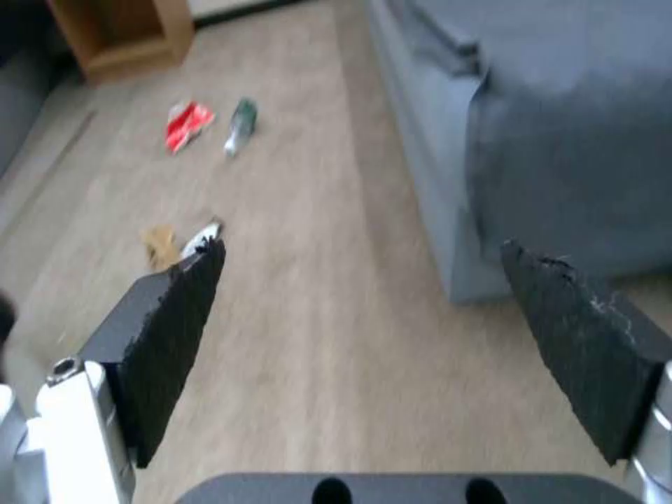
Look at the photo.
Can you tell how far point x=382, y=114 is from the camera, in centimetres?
About 96.4 centimetres.

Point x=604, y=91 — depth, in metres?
That's 0.316 metres.

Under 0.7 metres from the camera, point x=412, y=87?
yes

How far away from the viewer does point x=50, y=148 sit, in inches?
Estimated at 46.9 inches.

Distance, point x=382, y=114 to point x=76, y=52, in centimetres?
I'd say 131.7 centimetres.

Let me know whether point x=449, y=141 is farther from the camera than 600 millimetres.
no

